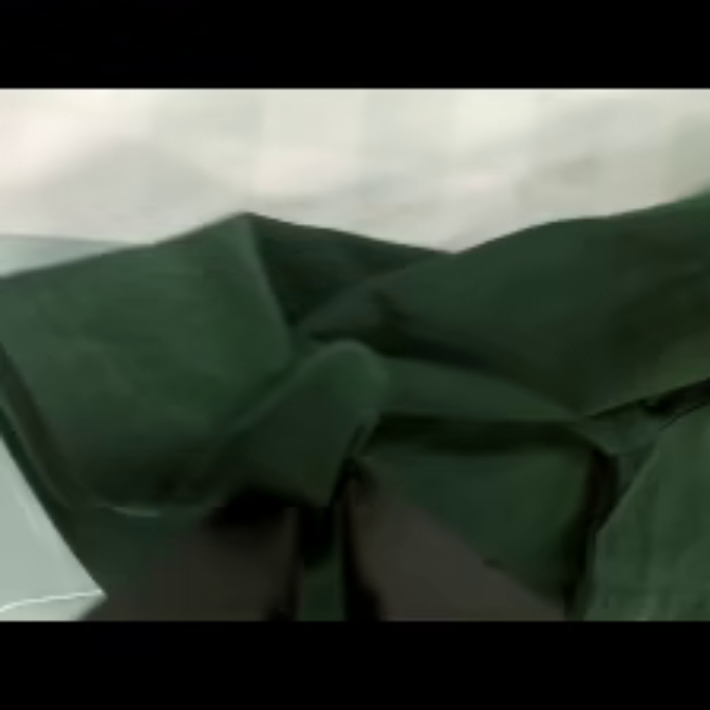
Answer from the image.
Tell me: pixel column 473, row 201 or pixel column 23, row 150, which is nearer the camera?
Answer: Closer: pixel column 23, row 150
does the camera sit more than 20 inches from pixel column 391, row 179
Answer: No
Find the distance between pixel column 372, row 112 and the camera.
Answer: Pixel column 372, row 112 sits about 11.2 inches away.
